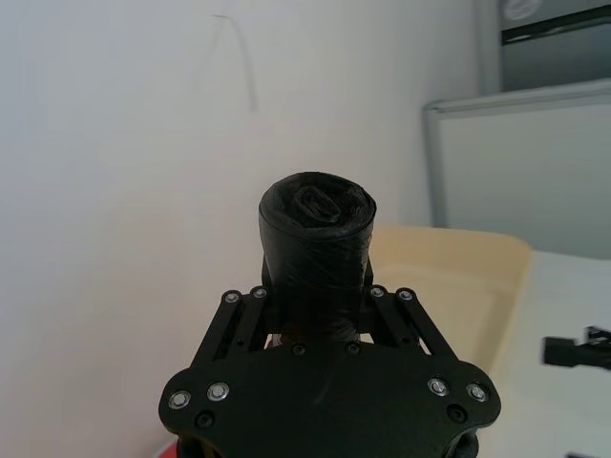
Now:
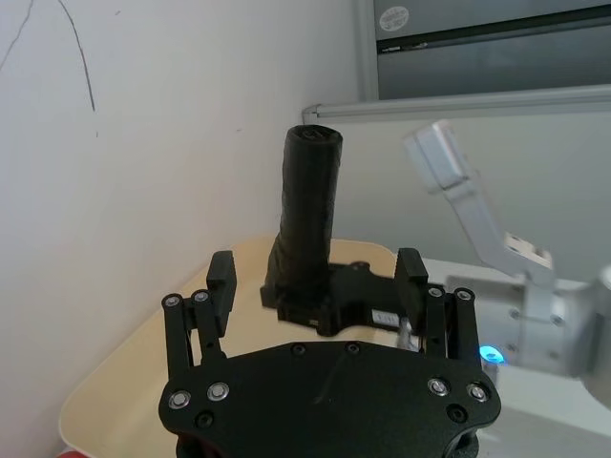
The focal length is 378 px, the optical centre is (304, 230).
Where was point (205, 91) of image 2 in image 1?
[340, 93]
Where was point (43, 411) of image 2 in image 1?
hidden
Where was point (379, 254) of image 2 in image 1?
[513, 246]
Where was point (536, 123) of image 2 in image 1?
out of view
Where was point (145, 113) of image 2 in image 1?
[293, 115]
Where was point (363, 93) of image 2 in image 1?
[483, 85]
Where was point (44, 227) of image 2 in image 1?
[219, 211]
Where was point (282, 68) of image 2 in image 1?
[406, 67]
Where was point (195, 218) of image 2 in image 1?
hidden
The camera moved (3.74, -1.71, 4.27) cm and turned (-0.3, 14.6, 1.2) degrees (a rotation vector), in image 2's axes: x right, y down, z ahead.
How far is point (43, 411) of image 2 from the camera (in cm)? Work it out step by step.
In image 1: hidden, so can't triangulate
Depth ≈ 35.9 cm
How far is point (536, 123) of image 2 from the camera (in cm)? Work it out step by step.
In image 1: out of view, so can't triangulate
Depth ≈ 57.9 cm
